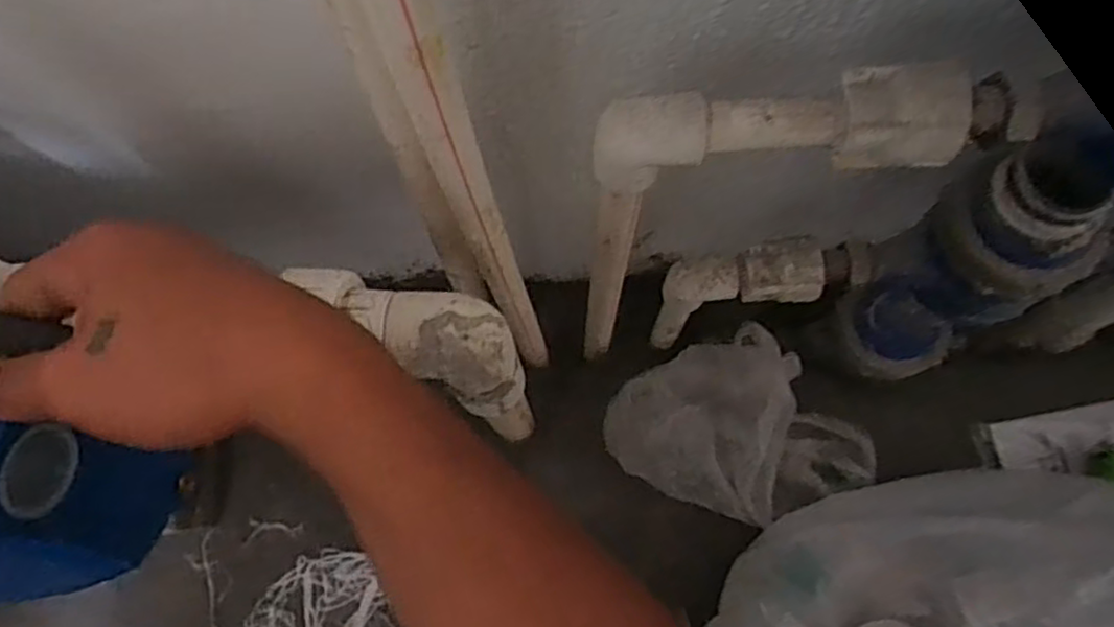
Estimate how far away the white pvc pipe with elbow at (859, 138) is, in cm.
38.1
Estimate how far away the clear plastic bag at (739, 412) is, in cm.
55.3
